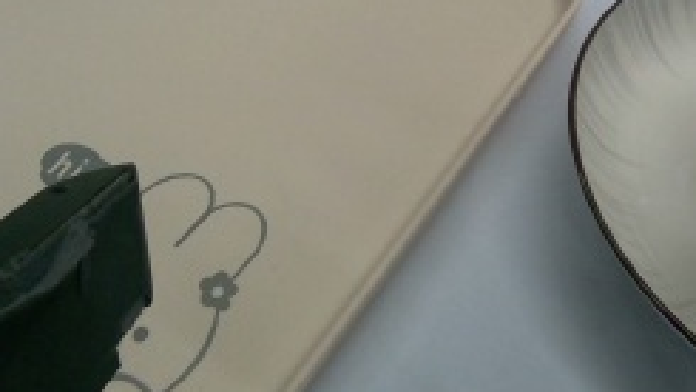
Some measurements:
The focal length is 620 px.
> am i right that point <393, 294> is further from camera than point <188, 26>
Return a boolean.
false
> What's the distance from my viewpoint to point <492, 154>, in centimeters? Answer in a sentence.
The camera depth at point <492, 154> is 20.5 cm.
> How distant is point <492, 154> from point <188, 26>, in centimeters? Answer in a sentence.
Point <188, 26> and point <492, 154> sit about 13.7 cm from each other.
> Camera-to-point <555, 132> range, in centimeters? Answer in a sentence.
The camera is separated from point <555, 132> by 20.7 cm.
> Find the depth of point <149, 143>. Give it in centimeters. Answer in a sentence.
From the lens, point <149, 143> is about 22.3 cm away.
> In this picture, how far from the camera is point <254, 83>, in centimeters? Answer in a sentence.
Point <254, 83> lies at roughly 23.3 cm from the camera.
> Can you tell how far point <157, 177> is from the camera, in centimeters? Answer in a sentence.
The distance between the lens and point <157, 177> is 21.3 cm.
